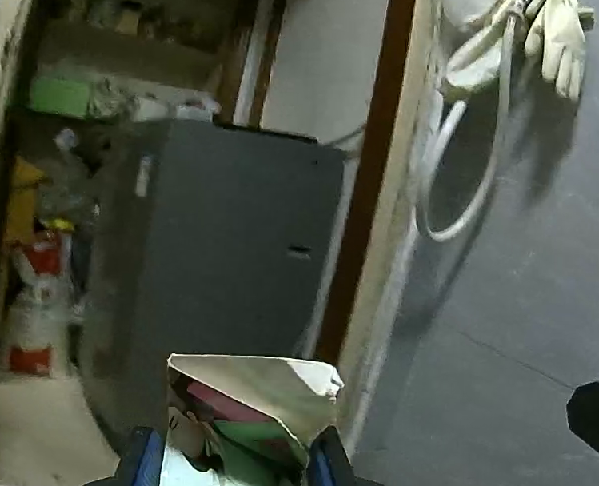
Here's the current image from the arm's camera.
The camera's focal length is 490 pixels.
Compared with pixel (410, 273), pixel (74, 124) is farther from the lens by 2 ft.
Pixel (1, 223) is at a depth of 4 ft.
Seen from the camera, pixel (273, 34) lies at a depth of 6 ft.
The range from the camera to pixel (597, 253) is 2 ft.
